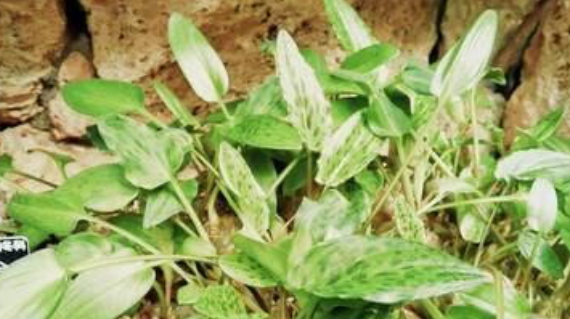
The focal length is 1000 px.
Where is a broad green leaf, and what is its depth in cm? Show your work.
Position in the image: (381, 271)
Edges: (291, 270), (488, 276)
Span in the image = √((488 - 291)² + (276 - 270)²) = 197 px
True span ≈ 9.0 cm
Distance = focal length · true span / span in the image = 1000 · 9.0 / 197 = 45.7 cm
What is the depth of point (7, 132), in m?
0.761
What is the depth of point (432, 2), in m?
0.798
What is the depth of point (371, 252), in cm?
46.8
